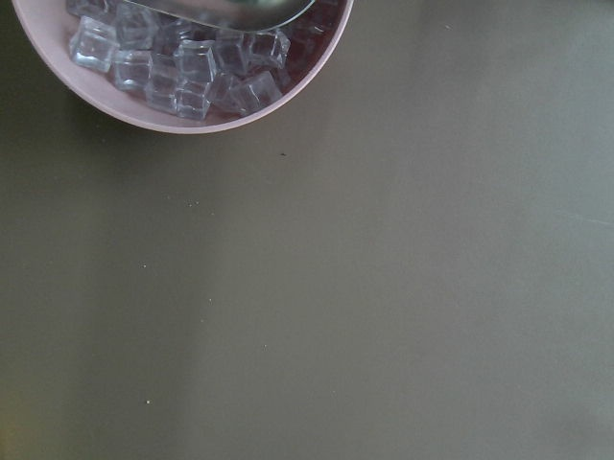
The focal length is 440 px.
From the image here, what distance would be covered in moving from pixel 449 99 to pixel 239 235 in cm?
20.2

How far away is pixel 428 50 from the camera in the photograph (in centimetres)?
35.2

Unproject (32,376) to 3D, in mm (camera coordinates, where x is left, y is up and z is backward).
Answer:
(229, -123, -367)

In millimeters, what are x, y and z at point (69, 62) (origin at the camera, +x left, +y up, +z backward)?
(146, 102, -271)

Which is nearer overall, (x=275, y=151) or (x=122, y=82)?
(x=122, y=82)

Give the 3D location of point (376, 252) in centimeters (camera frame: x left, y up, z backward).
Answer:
(-5.6, -2.0, -36.6)

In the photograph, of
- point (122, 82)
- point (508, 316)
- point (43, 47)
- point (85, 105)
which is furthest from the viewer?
point (508, 316)

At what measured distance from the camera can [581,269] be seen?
372 mm

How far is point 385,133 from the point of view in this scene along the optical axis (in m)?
0.357

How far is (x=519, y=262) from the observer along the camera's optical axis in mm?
370

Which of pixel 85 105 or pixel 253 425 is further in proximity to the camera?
pixel 253 425

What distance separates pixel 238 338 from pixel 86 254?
14.1cm

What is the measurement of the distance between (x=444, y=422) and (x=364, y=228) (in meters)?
0.182

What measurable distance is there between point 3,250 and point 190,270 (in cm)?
15.1

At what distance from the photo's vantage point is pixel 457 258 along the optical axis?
36.8cm

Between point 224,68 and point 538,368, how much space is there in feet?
1.145

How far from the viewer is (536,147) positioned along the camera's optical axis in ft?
1.186

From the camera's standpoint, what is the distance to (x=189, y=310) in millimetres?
366

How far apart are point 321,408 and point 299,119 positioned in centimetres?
24.2

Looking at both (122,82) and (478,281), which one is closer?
(122,82)

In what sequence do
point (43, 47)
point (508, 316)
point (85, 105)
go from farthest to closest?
1. point (508, 316)
2. point (85, 105)
3. point (43, 47)

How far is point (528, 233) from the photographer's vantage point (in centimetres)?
36.8

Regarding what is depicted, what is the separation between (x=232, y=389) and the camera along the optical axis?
1.223 feet
